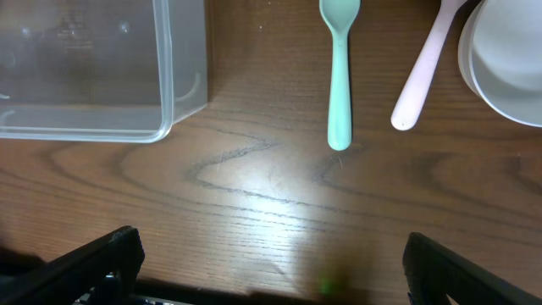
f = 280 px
The pink spoon @ (x=411, y=102) lies roughly 204 millimetres from the fingertips.
